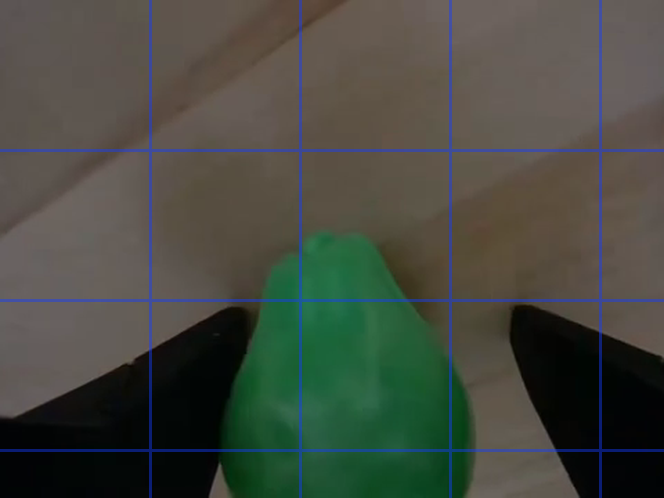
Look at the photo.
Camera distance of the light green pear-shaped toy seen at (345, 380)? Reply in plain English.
The distance from the camera to the light green pear-shaped toy seen at (345, 380) is 7.4 cm.
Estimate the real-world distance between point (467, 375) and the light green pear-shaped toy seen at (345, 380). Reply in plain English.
Measured point to point, point (467, 375) and the light green pear-shaped toy seen at (345, 380) are 4.5 cm apart.
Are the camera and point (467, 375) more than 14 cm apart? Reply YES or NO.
NO.
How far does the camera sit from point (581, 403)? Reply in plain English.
Point (581, 403) sits 7.9 cm from the camera.
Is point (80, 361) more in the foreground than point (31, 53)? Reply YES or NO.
NO.
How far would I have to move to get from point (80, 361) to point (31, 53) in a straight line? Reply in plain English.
A straight line from point (80, 361) to point (31, 53) would be 6.8 cm long.
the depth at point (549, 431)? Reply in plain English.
As far as I can tell, point (549, 431) is 9.0 cm from the camera.
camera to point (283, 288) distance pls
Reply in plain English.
The photo places point (283, 288) at a depth of 8.5 cm.
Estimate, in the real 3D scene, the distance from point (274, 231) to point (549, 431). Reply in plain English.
The vector from point (274, 231) to point (549, 431) has a length of 7.0 cm.
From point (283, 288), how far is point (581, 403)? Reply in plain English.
The actual distance between point (283, 288) and point (581, 403) is close to 5.8 cm.
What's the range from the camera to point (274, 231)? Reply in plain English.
Point (274, 231) lies at roughly 9.3 cm from the camera.
